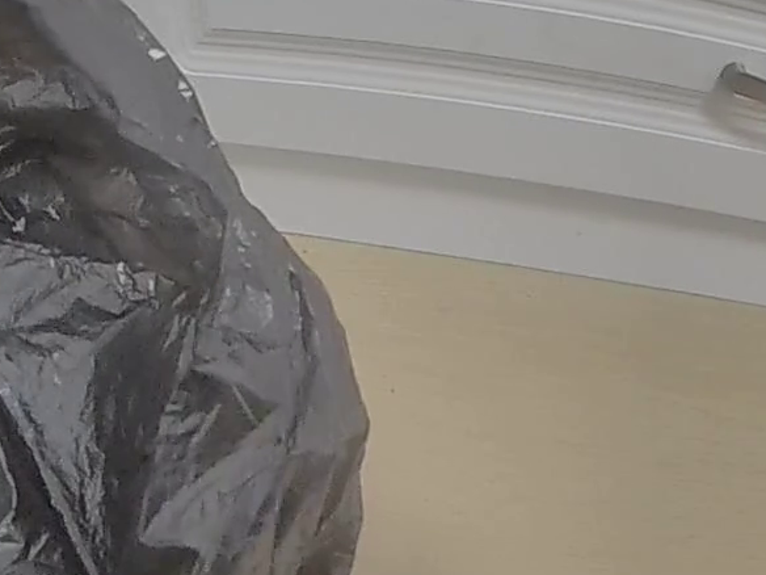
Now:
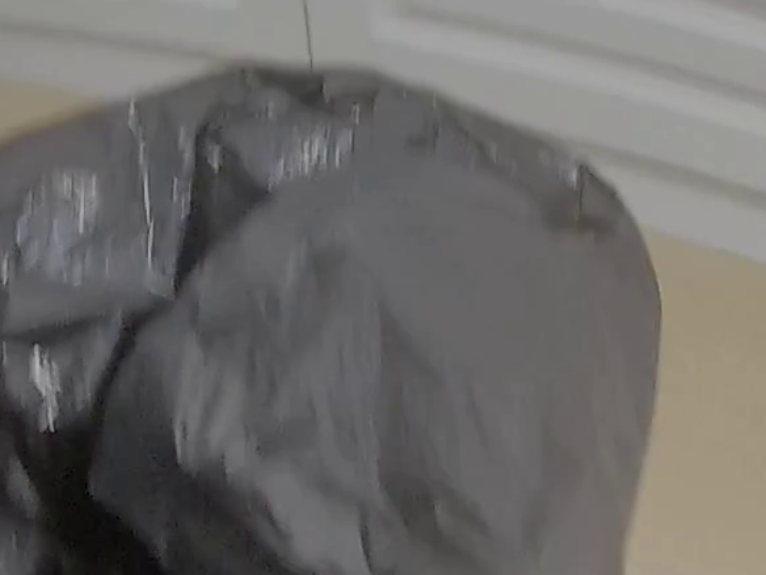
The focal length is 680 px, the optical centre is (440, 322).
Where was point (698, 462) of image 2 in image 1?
[618, 529]
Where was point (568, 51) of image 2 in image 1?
[396, 60]
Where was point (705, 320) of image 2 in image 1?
[601, 361]
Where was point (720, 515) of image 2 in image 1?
out of view
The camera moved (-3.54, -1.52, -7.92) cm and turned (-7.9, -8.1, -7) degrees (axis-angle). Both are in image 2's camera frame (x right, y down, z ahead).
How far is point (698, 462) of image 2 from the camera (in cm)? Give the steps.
Same point in image 1: (618, 529)
Lens distortion: too large to triangulate
Depth by eye ~ 41.3 cm
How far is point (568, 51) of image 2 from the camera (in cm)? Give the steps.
Same point in image 1: (396, 60)
Lens distortion: too large to triangulate
Depth by eye ~ 40.0 cm
